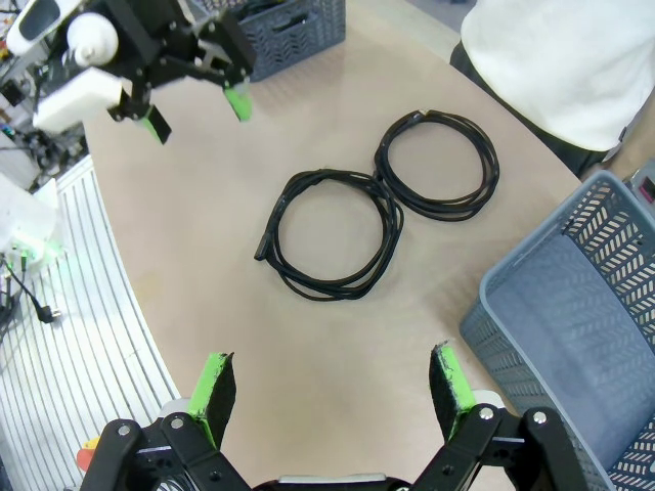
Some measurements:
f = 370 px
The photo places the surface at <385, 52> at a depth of 572 mm.
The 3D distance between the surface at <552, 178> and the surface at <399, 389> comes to 353 mm.
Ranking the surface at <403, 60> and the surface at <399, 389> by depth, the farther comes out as the surface at <403, 60>.
